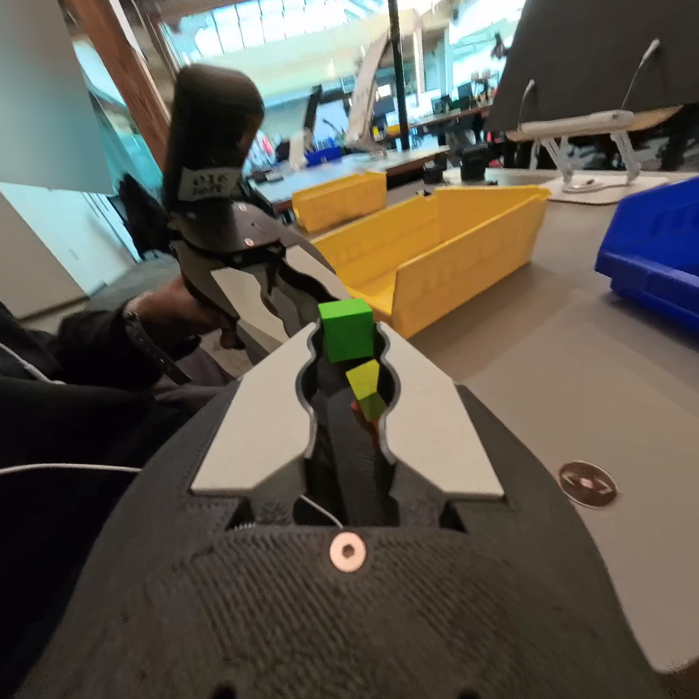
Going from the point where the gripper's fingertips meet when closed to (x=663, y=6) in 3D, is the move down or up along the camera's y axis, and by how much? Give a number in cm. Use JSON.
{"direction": "up", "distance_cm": 49.2}

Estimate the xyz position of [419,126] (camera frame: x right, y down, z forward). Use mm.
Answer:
(711, -2268, 2977)

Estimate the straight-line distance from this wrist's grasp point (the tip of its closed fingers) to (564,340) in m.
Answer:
0.273

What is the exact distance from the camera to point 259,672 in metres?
0.038

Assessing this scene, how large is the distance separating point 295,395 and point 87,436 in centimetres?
20.8

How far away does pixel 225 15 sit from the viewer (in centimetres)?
483.5

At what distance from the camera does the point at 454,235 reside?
555 millimetres

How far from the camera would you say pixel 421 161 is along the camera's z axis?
116.8 centimetres

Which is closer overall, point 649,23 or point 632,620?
point 632,620

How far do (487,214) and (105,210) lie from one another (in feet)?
19.522

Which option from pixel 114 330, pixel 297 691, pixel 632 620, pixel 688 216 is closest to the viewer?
pixel 297 691

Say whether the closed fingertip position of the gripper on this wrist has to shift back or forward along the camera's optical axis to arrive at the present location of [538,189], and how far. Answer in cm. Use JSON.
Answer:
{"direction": "forward", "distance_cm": 25.1}

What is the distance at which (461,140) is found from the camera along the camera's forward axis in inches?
126.93

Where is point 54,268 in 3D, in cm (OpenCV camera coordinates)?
(-338.2, -92.3, 335.7)

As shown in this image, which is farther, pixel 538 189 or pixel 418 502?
pixel 538 189

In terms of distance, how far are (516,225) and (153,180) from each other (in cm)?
619.1

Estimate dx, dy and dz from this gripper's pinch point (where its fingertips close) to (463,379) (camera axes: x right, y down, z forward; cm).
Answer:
(11.6, 4.5, 14.6)

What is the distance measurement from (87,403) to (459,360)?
33.0 cm

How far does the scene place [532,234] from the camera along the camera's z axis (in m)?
0.417

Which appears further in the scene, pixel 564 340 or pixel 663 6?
pixel 663 6

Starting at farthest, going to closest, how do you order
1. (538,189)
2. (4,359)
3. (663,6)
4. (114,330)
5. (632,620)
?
(663,6) → (538,189) → (114,330) → (4,359) → (632,620)

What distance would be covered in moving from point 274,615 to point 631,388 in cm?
32.0

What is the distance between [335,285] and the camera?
8.70 inches

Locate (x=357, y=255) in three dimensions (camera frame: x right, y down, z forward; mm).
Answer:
(14, -162, 506)

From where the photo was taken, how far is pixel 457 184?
903mm

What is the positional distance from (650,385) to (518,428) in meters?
0.117

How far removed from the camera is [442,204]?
548 mm
